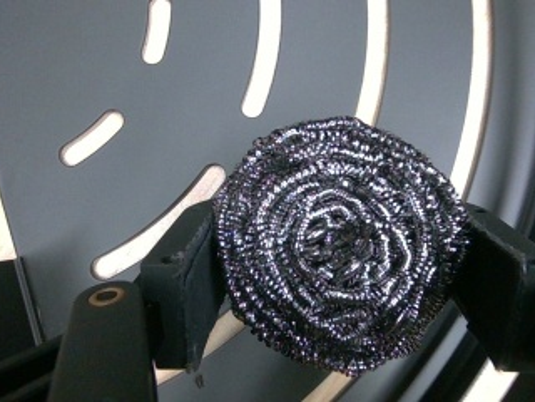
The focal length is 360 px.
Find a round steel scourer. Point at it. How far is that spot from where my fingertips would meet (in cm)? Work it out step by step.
Where the fingertips would meet: at (331, 225), depth ≈ 11.4 cm
Round steel scourer: at (341, 218), depth ≈ 7.6 cm
Forward = object depth - fingertip depth = 7.6 - 11.4 = -3.8 cm
Right of the fingertips ≈ -0.1 cm
Down from the fingertips ≈ -0.4 cm
Total distance = √(forward² + right² + down²) = √((-3.8)² + (-0.1)² + (-0.4)²) = 3.8 cm
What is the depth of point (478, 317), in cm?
8.1
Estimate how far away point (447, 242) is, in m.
0.080
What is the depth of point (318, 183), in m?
0.076
